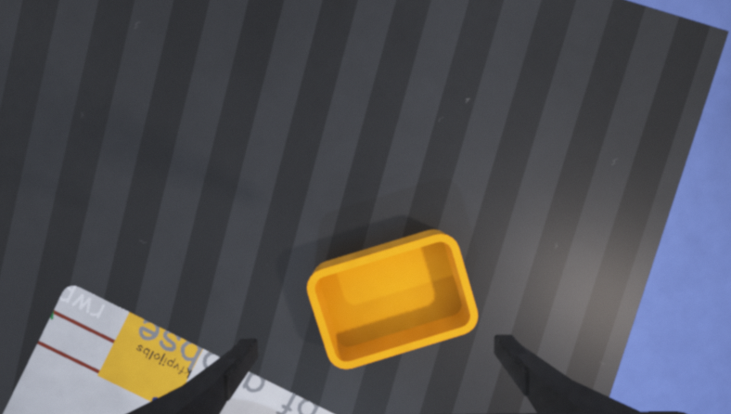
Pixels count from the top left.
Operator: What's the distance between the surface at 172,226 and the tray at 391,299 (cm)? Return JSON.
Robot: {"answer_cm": 18.1}
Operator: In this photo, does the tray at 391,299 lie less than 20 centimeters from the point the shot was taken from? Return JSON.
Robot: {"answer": false}
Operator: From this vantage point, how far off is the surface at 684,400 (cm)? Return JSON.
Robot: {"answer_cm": 100.9}
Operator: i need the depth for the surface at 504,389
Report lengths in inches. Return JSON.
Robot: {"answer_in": 10.8}
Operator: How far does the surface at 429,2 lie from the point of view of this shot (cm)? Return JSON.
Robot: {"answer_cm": 25.6}
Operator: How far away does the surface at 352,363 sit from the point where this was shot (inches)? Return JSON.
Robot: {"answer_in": 9.7}
